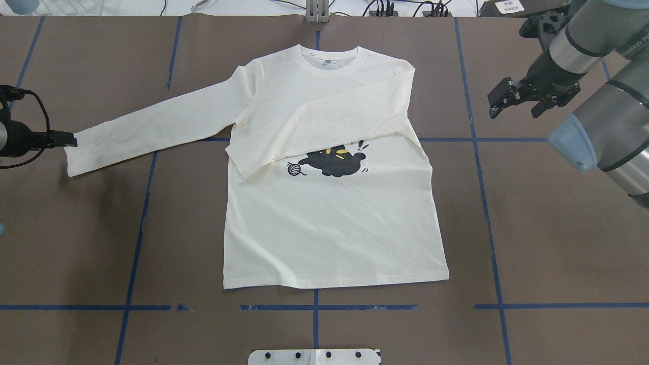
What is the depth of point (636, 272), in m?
0.792
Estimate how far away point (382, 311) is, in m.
0.757
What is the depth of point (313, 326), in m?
0.739
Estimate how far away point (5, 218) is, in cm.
81.6
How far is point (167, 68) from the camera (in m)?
0.974
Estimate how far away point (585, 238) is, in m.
0.817
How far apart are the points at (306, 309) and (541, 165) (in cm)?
67.1
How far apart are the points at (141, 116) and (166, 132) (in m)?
0.087
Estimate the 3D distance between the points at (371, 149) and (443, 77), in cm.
30.6
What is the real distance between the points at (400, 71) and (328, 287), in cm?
59.5
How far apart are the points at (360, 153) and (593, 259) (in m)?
0.578
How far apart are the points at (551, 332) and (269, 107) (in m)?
0.827
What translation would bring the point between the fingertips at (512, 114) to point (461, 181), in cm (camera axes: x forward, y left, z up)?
13.0, 5.6, -13.8
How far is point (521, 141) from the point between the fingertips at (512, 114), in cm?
20.3
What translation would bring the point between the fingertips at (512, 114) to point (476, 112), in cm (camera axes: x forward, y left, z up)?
20.0, -0.9, 4.2
